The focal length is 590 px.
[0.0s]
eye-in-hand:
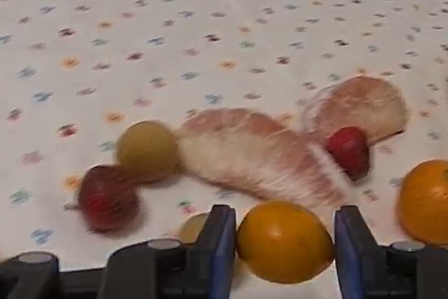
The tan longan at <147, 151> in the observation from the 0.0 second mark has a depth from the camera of 24.2 cm.
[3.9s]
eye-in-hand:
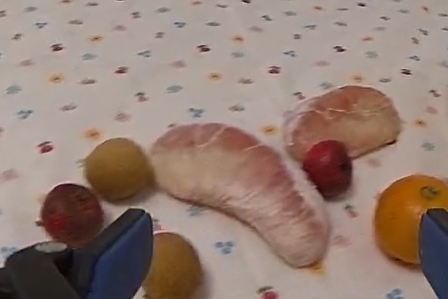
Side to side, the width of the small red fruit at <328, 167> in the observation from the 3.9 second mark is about 2.2 cm.
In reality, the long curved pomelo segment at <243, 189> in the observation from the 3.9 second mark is 3.7 cm wide.
